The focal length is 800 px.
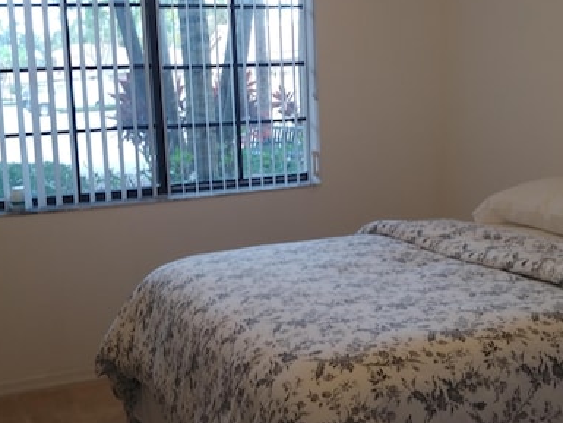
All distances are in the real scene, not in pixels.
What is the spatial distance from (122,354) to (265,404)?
1088mm

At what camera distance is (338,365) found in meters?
1.73

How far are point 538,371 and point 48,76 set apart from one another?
8.07 feet

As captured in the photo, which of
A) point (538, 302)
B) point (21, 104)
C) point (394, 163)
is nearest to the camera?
point (538, 302)

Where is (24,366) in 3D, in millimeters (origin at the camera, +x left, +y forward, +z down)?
(1139, 3562, 686)

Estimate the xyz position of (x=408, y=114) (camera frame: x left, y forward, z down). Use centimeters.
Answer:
(-66, 418, -50)

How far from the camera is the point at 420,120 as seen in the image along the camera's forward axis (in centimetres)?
421

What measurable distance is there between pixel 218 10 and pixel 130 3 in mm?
411

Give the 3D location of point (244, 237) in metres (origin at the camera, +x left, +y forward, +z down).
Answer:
(0.18, 3.92, 0.13)

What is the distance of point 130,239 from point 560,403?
7.58 feet

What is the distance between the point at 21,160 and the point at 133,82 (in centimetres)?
60

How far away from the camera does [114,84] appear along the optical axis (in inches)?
141

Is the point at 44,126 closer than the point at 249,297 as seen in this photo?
No

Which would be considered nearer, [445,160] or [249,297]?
[249,297]

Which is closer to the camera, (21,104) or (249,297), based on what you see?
(249,297)

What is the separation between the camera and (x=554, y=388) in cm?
183

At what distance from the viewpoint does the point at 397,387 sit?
5.55 feet

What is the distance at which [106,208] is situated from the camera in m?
3.63

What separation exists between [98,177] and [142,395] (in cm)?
120

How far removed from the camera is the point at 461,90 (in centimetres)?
413

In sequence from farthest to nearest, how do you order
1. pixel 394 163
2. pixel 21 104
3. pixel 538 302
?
pixel 394 163 > pixel 21 104 > pixel 538 302

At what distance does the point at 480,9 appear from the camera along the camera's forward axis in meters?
3.94

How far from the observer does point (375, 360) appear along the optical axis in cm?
175
